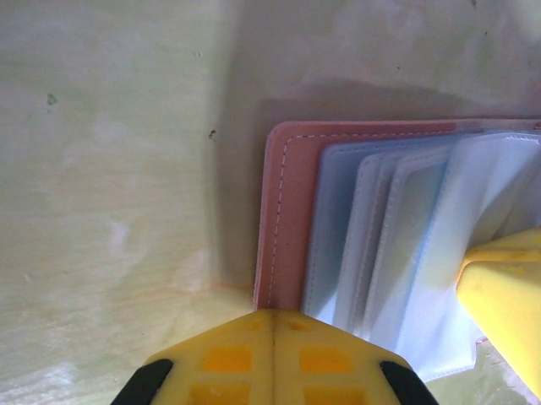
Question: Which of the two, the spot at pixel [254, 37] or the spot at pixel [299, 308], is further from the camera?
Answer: spot at pixel [299, 308]

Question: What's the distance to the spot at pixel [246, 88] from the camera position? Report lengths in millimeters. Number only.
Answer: 69

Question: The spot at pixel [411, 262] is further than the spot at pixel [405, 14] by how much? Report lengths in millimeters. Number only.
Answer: 22

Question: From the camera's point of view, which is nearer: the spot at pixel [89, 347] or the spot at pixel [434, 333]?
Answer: spot at pixel [89, 347]

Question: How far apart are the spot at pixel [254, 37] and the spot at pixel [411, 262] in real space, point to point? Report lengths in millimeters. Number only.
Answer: 78

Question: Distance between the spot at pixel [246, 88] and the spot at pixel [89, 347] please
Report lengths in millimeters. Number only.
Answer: 68

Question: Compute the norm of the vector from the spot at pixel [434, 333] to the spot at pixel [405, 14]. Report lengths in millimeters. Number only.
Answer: 107

